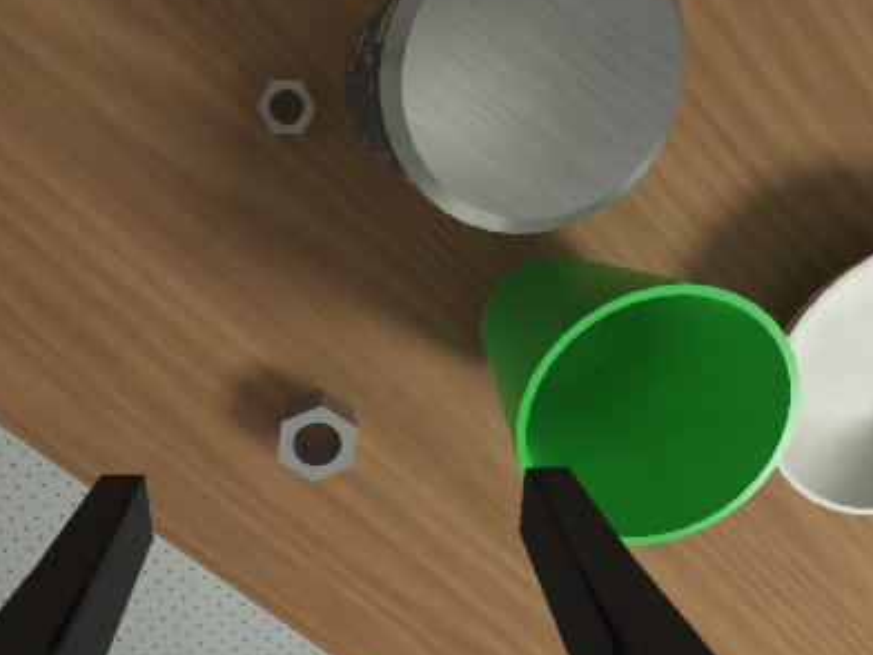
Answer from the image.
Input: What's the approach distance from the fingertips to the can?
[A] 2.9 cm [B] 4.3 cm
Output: A
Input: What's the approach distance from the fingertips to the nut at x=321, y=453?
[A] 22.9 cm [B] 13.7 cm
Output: B
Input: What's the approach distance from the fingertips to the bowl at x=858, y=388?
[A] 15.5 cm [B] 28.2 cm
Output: A
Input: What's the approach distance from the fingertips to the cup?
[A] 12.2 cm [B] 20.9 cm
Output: A
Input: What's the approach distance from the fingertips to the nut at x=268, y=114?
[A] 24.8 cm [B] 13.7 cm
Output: B
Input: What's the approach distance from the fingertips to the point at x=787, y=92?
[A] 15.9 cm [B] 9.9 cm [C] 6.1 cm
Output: A
